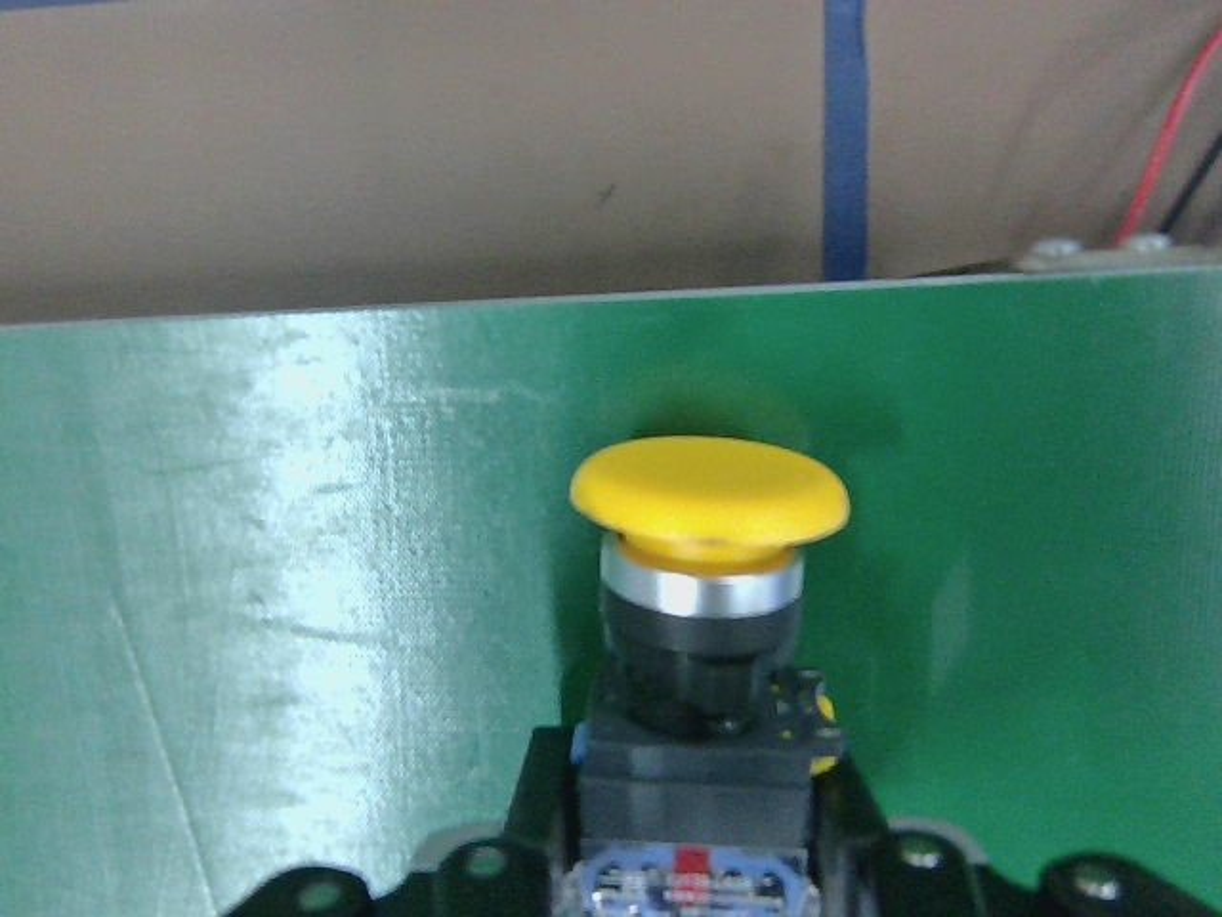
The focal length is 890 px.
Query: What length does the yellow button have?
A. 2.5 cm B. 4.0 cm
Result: B.
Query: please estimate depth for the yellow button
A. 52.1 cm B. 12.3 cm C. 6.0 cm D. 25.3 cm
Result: B.
